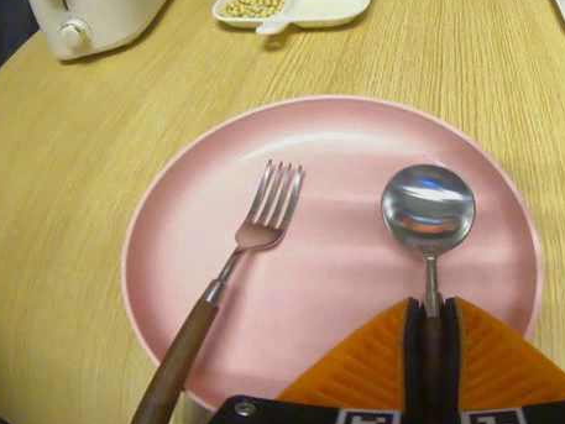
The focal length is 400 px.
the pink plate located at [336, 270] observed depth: 8 in
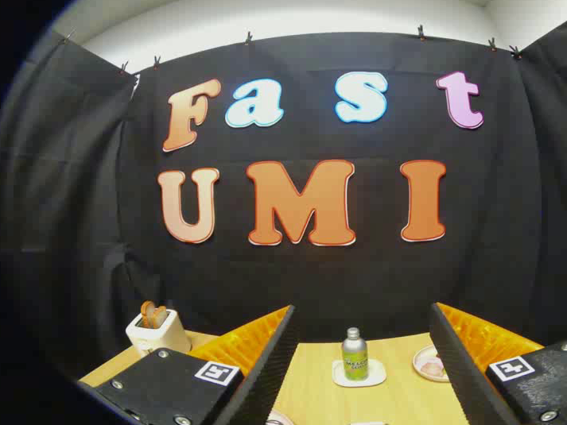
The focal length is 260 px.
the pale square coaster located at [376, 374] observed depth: 20 in
